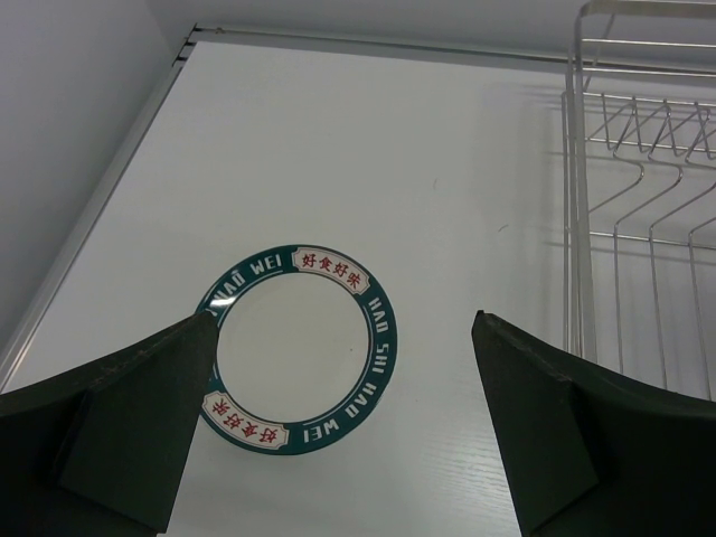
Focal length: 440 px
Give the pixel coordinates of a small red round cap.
The camera can't see the small red round cap from here.
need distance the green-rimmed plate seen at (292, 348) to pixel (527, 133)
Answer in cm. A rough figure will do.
~33 centimetres
